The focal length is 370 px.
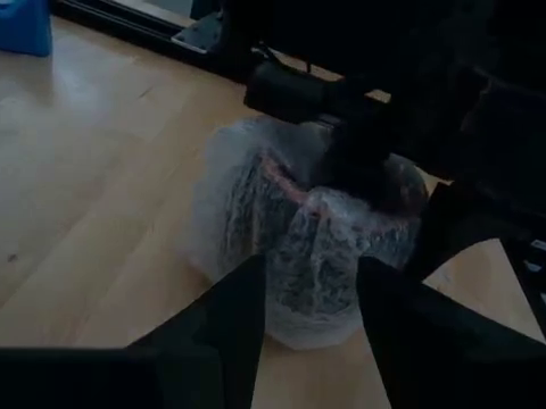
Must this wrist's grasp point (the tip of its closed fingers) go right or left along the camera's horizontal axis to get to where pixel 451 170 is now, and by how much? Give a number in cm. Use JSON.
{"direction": "right", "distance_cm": 4.7}

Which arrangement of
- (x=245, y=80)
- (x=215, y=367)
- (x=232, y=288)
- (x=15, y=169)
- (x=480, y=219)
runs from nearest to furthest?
(x=215, y=367) < (x=232, y=288) < (x=480, y=219) < (x=15, y=169) < (x=245, y=80)

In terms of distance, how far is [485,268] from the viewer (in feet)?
1.17

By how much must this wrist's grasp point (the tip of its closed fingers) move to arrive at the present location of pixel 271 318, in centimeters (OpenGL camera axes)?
(-1.2, -3.4, -6.6)

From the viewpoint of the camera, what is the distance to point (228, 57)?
484mm

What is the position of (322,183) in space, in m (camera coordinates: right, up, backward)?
(0.023, 0.010, -0.171)

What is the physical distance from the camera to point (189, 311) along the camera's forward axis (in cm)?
7.0

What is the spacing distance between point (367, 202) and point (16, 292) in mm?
195

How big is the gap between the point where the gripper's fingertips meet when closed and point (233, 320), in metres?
0.05

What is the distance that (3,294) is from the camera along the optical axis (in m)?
0.20

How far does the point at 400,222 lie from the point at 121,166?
0.769 feet

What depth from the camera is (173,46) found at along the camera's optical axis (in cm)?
48.0

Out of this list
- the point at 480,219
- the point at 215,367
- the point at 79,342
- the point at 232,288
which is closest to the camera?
the point at 215,367

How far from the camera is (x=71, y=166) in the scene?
288 millimetres

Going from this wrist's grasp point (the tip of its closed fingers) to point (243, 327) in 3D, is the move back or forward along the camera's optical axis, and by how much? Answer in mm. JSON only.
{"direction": "back", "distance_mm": 38}

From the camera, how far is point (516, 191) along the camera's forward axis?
0.12 meters

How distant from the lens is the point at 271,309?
0.17m

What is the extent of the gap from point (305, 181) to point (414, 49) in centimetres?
7.1

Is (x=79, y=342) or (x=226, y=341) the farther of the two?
(x=79, y=342)

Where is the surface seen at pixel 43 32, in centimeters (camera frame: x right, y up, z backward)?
(-24.3, 18.3, -39.0)

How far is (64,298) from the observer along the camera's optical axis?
209 millimetres

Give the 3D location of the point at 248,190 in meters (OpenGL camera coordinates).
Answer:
(-0.011, 0.006, -0.168)

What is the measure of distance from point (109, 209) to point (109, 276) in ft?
0.20

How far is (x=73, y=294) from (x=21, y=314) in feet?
0.09

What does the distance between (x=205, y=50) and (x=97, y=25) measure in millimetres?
145

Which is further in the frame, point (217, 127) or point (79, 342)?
point (217, 127)
